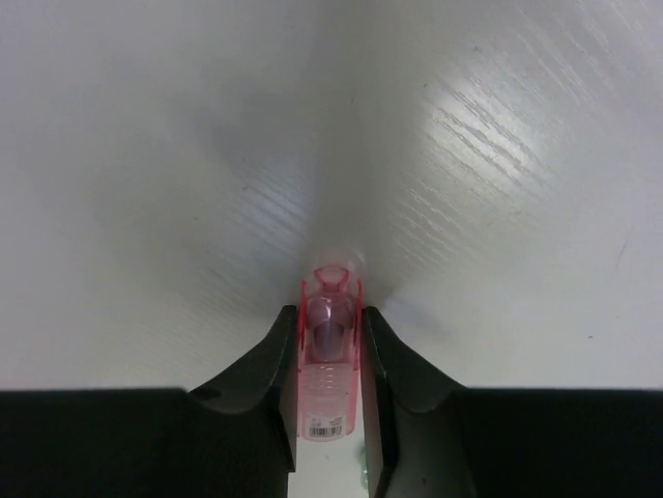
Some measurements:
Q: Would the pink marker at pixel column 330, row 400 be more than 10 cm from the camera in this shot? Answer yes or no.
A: Yes
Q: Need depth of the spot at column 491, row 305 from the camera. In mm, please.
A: 145
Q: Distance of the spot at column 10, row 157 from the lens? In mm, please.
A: 128
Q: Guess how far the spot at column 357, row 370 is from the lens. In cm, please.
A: 15.5
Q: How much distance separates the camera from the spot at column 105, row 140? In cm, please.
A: 12.3
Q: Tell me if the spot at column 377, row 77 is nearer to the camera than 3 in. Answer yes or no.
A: No
